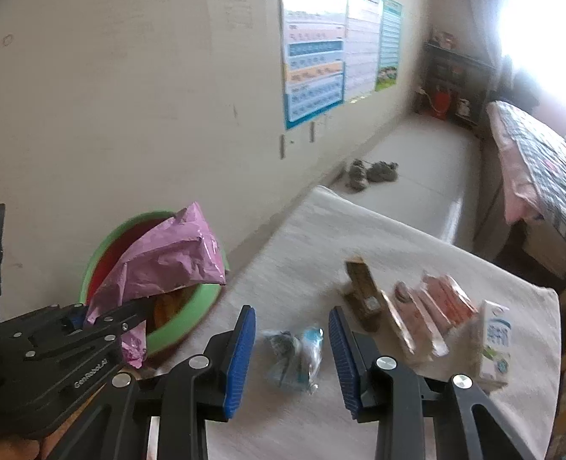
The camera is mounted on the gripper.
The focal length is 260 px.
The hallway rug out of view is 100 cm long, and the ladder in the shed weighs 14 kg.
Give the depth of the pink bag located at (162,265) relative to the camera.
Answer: About 16.9cm
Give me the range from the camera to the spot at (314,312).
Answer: About 30.5cm
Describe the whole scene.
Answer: Black grippers reach over a pale surface scattered with packets and wrappers, and the one on the left holds a pink wrapper over a round container. Behind the surface is a plain wall with calendars on it. Farther back are a tiled floor, a shelf and a bed beside a bright window.
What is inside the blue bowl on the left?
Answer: The bowl is green outside and red inside, not blue; a pink wrapper is held over it.
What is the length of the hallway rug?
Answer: The hallway rug is 100 cm long.
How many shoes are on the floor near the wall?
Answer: Two shoes
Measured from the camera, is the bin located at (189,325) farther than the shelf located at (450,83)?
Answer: No
